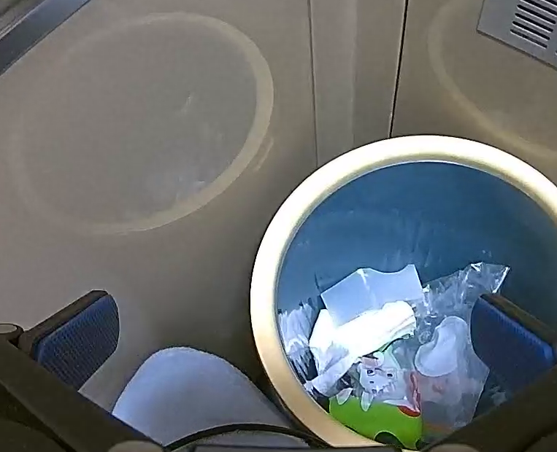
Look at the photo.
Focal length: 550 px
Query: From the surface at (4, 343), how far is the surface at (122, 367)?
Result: Just about 13.3 in.
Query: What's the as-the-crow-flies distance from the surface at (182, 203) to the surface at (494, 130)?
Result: approx 10.9 in
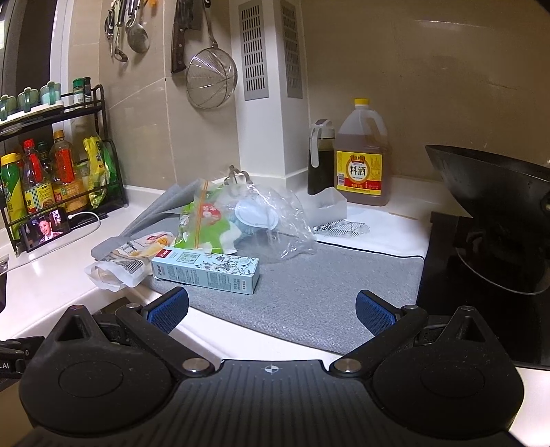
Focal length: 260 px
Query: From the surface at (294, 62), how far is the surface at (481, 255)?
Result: Just about 24.5 in.
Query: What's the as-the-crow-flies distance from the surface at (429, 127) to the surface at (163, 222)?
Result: approx 25.9 in
